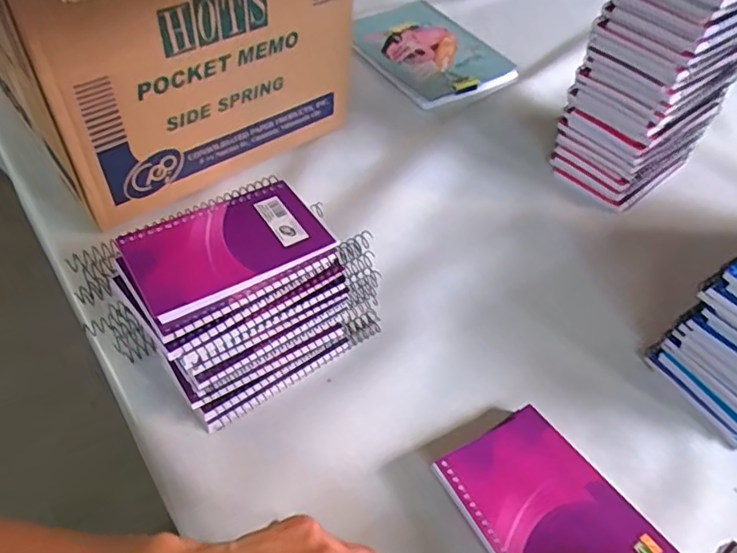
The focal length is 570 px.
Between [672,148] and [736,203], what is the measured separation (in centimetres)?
10.9

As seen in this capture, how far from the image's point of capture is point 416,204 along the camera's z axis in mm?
603

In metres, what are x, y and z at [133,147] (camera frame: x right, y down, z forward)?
(-0.211, -0.115, 0.501)

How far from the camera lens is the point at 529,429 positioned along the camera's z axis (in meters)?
0.417

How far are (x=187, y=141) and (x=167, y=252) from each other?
0.198 metres

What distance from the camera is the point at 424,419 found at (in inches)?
17.32

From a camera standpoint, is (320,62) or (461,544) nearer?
(461,544)

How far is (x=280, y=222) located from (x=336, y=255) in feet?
0.148

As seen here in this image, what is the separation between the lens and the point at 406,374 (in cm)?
46.4

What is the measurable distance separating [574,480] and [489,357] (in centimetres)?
11.9

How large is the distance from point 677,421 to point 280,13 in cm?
48.1

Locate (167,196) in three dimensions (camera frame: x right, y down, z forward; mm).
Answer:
(-200, -79, 556)

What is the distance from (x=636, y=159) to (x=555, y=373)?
0.241 meters

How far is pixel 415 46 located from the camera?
801mm

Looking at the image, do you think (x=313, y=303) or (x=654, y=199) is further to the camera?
(x=654, y=199)

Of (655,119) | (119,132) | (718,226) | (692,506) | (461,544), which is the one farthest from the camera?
(718,226)

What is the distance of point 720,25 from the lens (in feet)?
1.573

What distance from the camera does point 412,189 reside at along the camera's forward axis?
0.620 meters

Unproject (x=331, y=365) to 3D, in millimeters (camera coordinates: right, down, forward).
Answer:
(-31, 73, 462)

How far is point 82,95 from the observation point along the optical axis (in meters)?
0.436

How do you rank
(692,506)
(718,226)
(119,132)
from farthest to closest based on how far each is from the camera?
(718,226) → (119,132) → (692,506)

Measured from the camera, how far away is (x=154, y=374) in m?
0.449

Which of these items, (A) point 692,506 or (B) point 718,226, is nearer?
(A) point 692,506
